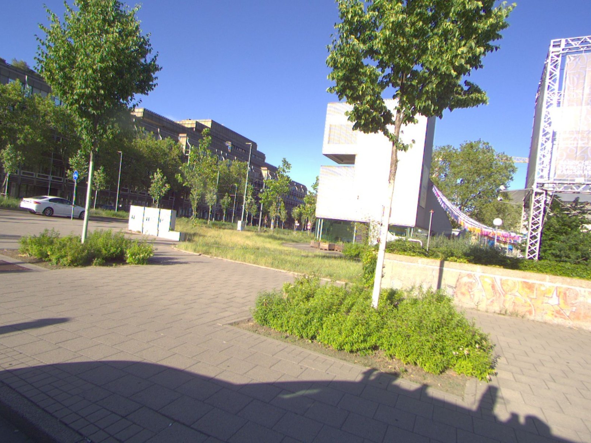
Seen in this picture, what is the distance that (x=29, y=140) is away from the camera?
4820cm

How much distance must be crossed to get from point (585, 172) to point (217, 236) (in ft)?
57.0

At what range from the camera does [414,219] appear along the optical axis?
3177cm

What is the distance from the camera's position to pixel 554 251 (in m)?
14.3

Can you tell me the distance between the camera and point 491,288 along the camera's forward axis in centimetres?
794

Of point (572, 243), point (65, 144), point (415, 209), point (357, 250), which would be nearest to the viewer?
point (572, 243)

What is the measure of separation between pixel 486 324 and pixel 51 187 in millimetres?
74886

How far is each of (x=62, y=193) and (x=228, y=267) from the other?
235 feet

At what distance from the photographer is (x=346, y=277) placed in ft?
32.2

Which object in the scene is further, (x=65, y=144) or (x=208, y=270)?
(x=65, y=144)

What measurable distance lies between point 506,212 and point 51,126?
76.9 meters

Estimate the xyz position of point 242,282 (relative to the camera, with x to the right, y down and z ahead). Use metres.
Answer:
(-1.17, 1.27, 7.85)

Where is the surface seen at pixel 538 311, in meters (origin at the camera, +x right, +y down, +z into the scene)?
(4.92, 1.77, 7.55)

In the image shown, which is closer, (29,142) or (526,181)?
(526,181)

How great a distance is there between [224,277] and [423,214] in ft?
97.8

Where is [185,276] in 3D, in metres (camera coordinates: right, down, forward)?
(-2.37, 1.14, 7.71)

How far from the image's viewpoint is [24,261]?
24.7ft

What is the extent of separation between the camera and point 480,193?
240 feet

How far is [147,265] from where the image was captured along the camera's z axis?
8.46 m

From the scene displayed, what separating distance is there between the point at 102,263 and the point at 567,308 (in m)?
9.56

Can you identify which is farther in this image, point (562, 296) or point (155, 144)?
point (155, 144)

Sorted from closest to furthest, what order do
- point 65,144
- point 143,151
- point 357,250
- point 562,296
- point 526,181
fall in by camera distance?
point 562,296 < point 526,181 < point 357,250 < point 65,144 < point 143,151

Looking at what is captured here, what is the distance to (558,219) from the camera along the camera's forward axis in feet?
47.9
